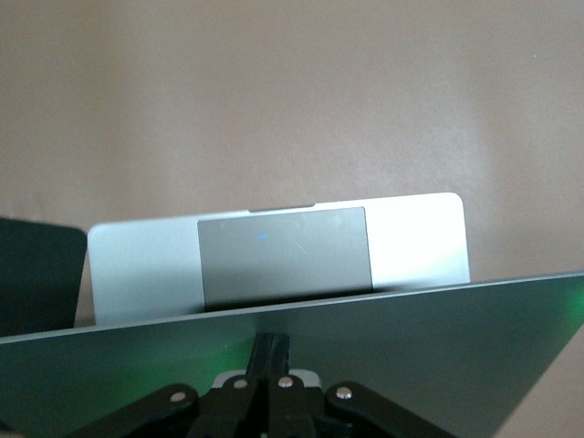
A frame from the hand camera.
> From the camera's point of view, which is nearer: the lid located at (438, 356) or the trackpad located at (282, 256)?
lid
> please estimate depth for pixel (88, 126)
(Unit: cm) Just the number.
28.2
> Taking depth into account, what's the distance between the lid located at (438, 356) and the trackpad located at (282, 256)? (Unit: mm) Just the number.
140
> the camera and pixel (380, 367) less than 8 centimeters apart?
no
